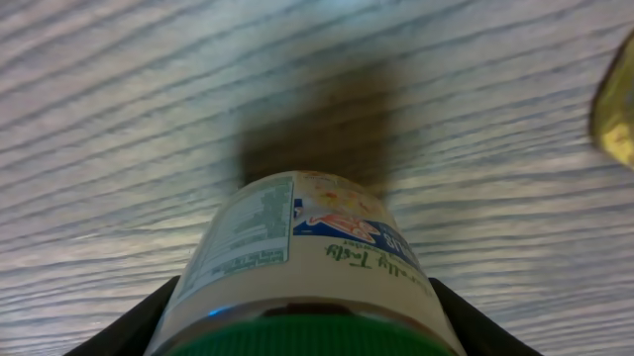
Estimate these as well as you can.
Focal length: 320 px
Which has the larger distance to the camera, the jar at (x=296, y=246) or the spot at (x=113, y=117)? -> the spot at (x=113, y=117)
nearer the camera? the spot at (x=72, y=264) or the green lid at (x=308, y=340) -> the green lid at (x=308, y=340)
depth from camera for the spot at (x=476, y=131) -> around 12.1 centimeters
